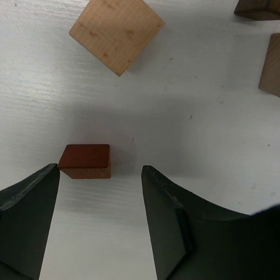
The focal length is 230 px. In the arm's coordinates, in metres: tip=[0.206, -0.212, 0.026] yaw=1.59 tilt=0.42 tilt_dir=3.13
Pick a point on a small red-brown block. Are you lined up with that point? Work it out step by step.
Small red-brown block: at (86, 161)
Going straight down, the gripper lands at: (99, 169)
Gap right in the picture ≈ -0.008 m
Gap up in the picture ≈ 0.011 m
Picture right, in the arm's axes = (cos(yaw), sin(yaw)) = (cos(1.59), sin(1.59)) = (-0.019, 1.000)
Picture up, in the arm's axes = (-sin(yaw), cos(yaw)) = (-1.000, -0.019)
Move = gap right · picture right + gap up · picture up = -0.008 · (-0.019, 1.000) + 0.011 · (-1.000, -0.019) = (-0.011, -0.008) m
New position = tip + move = (0.206, -0.212) + (-0.011, -0.008) = (0.195, -0.220) m
Length of the move = √((-0.011)² + (-0.008)²) = 0.014 m
Lined up (within 0.02 m)? 0.014 < 0.02, so yes
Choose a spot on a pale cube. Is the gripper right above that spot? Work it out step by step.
Pale cube: at (116, 33)
Going straight down, the gripper lands at: (99, 169)
Gap right in the picture ≈ 0.009 m
Gap up in the picture ≈ 0.081 m
Picture right, in the arm's axes = (cos(yaw), sin(yaw)) = (cos(1.59), sin(1.59)) = (-0.019, 1.000)
Picture up, in the arm's axes = (-sin(yaw), cos(yaw)) = (-1.000, -0.019)
Move = gap right · picture right + gap up · picture up = 0.009 · (-0.019, 1.000) + 0.081 · (-1.000, -0.019) = (-0.081, 0.007) m
New position = tip + move = (0.206, -0.212) + (-0.081, 0.007) = (0.125, -0.205) m
Length of the move = √((-0.081)² + 0.007²) = 0.081 m
Lined up (within 0.02 m)? 0.081 ≥ 0.02, so no
